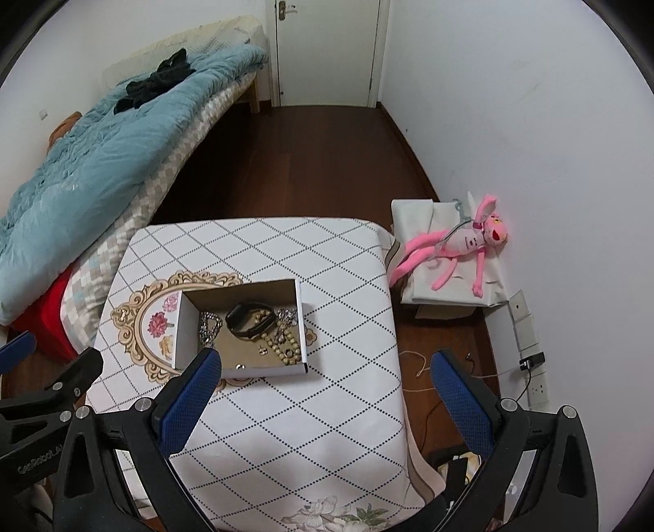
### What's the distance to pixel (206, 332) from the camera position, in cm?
35.9 cm

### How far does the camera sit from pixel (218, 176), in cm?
125.2 cm

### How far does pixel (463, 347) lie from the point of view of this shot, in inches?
31.1 in

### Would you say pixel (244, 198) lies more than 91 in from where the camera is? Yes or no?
no

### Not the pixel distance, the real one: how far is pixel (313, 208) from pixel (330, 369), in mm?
909 mm

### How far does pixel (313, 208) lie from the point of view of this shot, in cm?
113.1 cm

